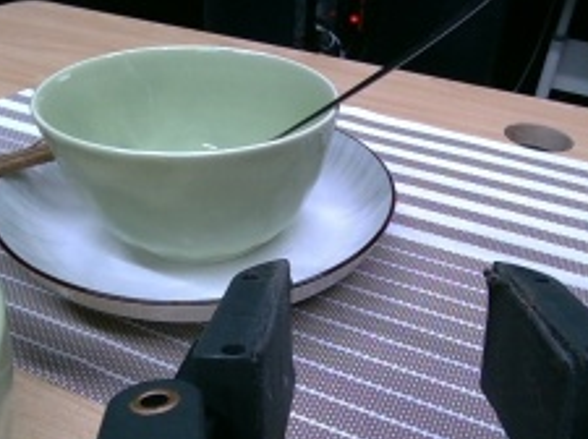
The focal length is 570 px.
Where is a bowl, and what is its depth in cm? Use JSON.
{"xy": [165, 118], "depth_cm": 28.3}
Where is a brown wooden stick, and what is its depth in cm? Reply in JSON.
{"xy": [1, 165], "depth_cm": 25.3}
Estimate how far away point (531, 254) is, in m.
0.290
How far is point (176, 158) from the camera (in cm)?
18.8
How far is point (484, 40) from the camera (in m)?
1.530
